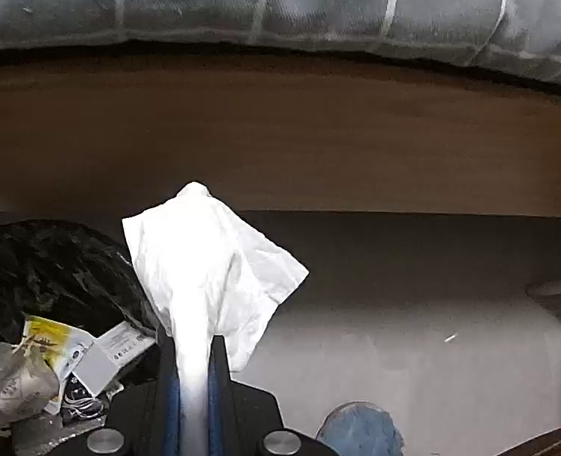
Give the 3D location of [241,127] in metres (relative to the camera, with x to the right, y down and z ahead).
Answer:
(-0.021, -0.055, 0.248)

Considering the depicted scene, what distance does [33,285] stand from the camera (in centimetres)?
38.2

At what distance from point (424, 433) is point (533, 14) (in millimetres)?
568

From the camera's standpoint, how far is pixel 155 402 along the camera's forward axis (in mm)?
86

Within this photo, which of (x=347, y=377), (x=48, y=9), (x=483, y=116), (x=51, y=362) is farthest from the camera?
(x=347, y=377)

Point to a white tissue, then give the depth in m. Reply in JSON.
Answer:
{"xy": [207, 262], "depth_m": 0.134}

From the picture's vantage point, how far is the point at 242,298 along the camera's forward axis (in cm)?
13.4

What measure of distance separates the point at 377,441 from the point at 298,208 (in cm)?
33.3

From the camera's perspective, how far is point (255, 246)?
0.143 metres

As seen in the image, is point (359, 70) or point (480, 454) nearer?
point (359, 70)

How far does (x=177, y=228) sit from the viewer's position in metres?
0.138

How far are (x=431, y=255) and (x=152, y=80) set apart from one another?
54.7cm

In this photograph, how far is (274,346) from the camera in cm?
57.7

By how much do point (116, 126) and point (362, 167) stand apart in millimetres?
158

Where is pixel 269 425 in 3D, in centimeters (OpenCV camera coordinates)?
(-0.1, 3.8, 8.3)

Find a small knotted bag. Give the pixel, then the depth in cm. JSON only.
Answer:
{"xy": [7, 380], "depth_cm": 39.3}

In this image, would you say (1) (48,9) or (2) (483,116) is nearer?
(1) (48,9)

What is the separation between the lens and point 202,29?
0.157 m

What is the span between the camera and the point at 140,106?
22.1 centimetres
